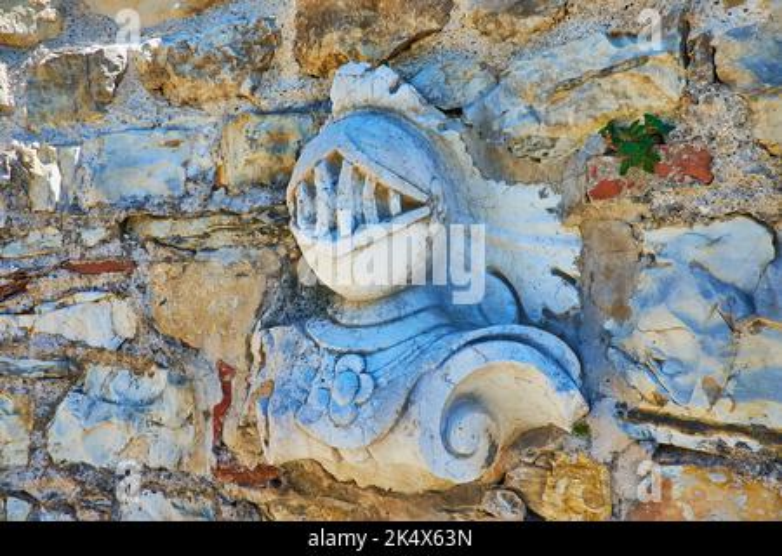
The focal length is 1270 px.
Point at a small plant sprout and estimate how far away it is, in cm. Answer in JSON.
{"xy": [636, 141], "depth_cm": 143.0}
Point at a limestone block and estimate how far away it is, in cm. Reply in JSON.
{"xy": [577, 92], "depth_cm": 147.6}
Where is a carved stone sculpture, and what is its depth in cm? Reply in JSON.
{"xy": [393, 329], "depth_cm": 149.6}
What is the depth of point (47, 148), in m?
1.796
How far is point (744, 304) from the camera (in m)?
1.358
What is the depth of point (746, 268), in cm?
136.5
